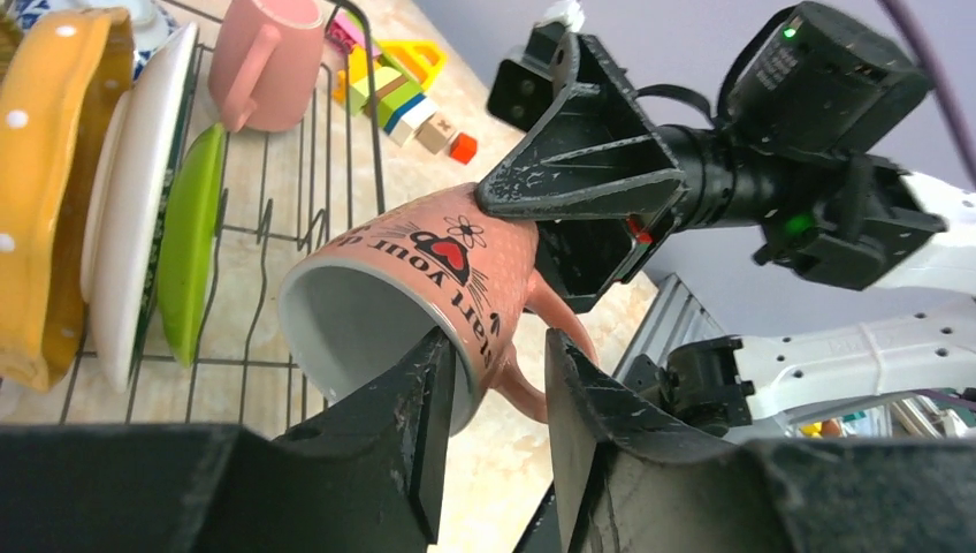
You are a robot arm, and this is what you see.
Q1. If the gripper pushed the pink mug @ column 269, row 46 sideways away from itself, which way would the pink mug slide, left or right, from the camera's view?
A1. left

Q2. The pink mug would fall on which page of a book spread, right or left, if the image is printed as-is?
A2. left

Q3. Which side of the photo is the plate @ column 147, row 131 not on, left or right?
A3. right

